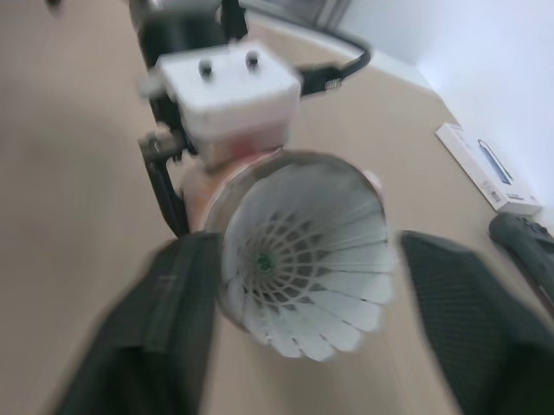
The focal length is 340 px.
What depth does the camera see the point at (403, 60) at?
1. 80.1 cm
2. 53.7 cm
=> 1
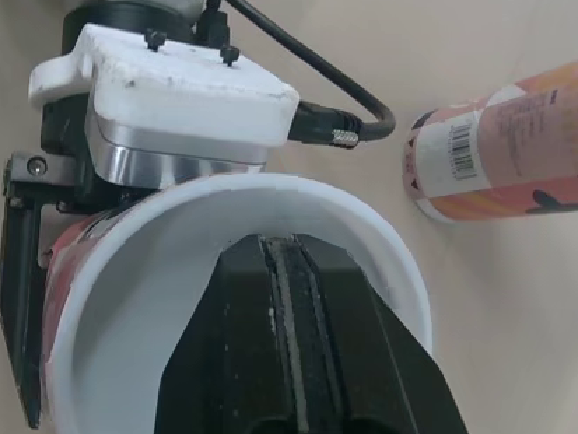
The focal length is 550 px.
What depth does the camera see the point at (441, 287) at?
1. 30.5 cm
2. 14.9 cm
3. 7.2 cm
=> 1
